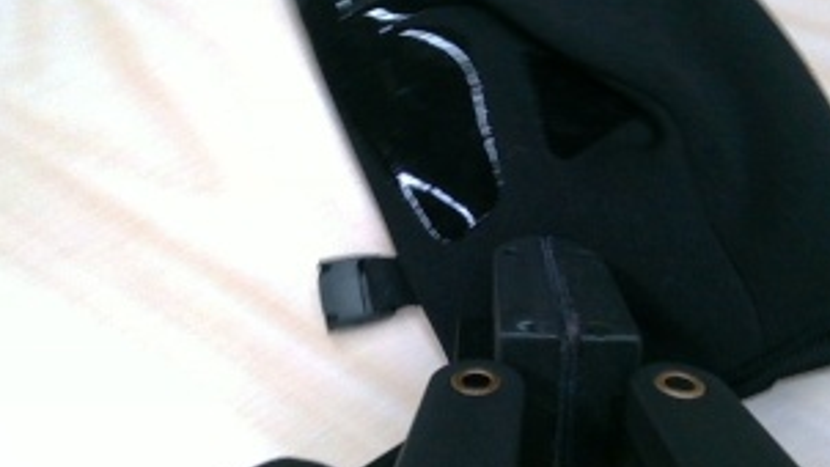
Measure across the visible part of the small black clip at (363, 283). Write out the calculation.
Actual span ≈ 1.3 cm
Edge pixels: (358, 256), (371, 318)
Span in the image = √((371 - 358)² + (318 - 256)²) = 63 px
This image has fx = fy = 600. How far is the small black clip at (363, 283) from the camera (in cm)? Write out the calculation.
Distance from the camera = focal length · actual span / span in the image = 600 · 1.3 / 63 = 12.4 cm
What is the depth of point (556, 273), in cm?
8.8
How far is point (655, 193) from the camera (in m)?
0.11
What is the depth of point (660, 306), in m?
0.10
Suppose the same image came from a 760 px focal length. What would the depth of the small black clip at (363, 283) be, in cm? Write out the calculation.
Distance from the camera = focal length · actual span / span in the image = 760 · 1.3 / 63 = 15.7 cm
